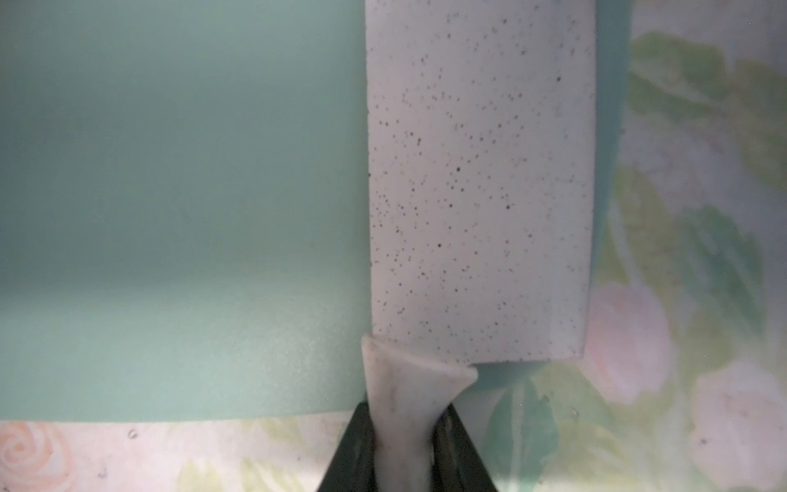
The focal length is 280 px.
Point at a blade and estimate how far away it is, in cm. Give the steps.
Position in the image: (476, 170)
Opposite edges: (369, 181), (594, 181)
Apparent size = 594 − 369 = 225 px
True size ≈ 7.0 cm
Distance = focal length × true size / apparent size = 280 × 7.0 / 225 = 8.7 cm
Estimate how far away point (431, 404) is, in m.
0.080
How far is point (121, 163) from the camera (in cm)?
9.5
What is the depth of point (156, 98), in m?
0.092
